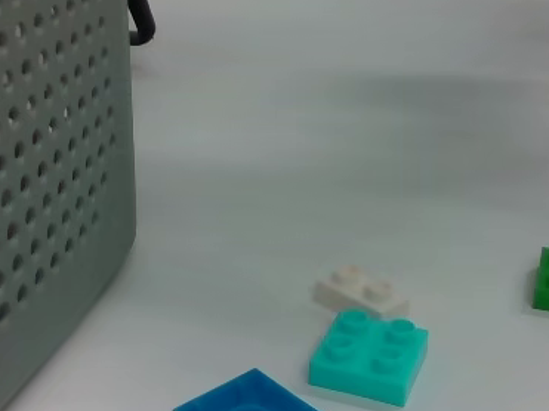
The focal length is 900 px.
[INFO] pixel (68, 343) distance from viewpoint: 30.4 centimetres.
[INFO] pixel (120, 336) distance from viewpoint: 30.9 centimetres.
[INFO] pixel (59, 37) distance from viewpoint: 26.6 centimetres.
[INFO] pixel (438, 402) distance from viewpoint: 27.8 centimetres.
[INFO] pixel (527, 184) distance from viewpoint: 42.2 centimetres.
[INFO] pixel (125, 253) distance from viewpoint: 33.7 centimetres.
